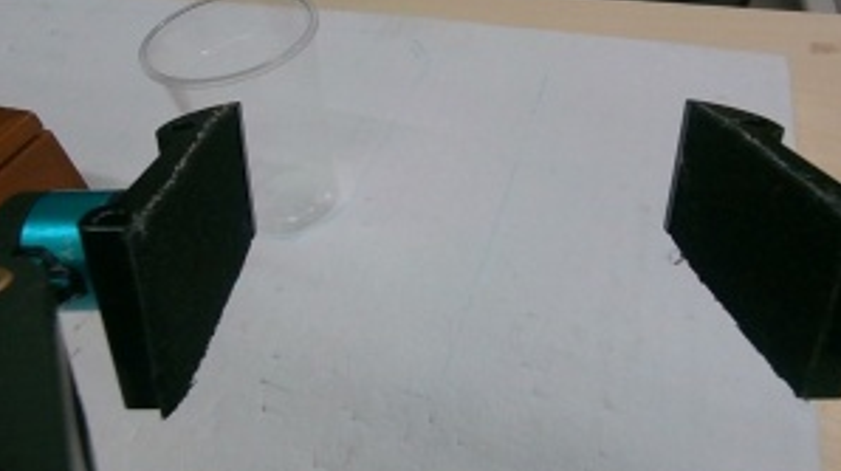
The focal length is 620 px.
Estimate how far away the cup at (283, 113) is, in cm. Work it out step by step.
Real span ≈ 10.2 cm
Edge pixels: (201, 0), (337, 187)
Apparent span = √((337 - 201)² + (187 - 0)²) = 231 px
Distance from the camera = focal length × real span / apparent span = 620 × 10.2 / 231 = 27.4 cm
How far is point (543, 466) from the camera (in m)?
0.20
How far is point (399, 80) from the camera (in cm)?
36.6
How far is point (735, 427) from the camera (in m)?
0.20
